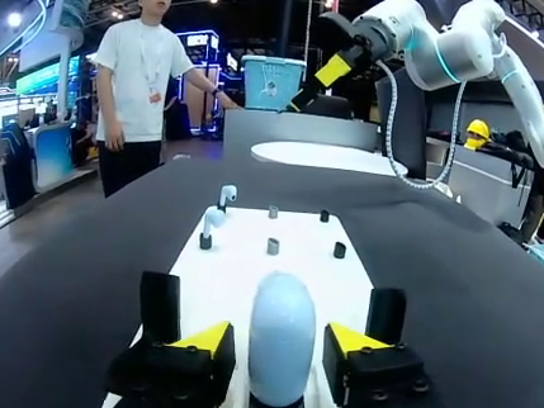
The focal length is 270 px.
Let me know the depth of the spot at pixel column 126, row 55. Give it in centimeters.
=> 94.7 cm
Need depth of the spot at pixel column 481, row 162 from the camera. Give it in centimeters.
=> 156.6 cm
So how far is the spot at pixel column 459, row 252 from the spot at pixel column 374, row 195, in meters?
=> 0.214 m
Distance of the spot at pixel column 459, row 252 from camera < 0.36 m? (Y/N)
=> Y
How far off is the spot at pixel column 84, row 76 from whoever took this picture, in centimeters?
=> 425.6 cm
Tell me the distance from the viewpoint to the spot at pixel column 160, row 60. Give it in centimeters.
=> 107.6 cm
